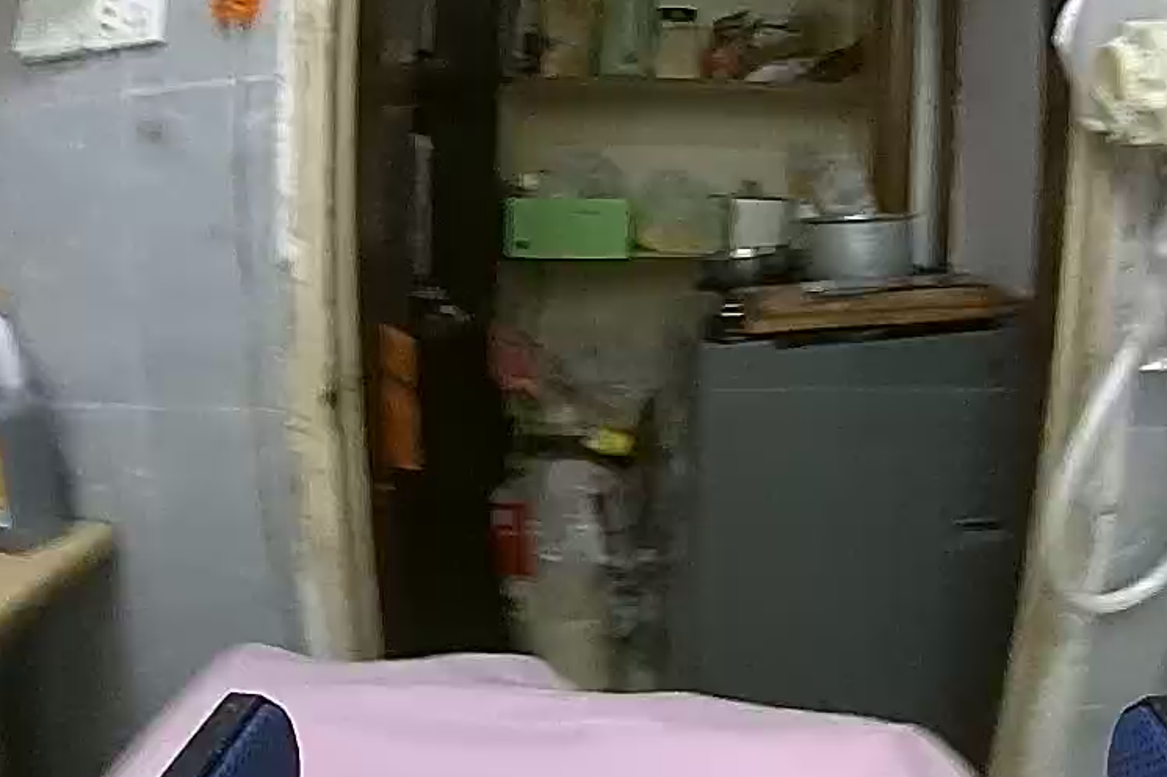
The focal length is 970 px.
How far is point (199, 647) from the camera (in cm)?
86.8
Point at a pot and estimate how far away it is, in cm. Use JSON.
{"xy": [840, 245], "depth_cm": 143.2}
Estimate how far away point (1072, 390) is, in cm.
84.5
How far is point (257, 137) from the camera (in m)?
0.751
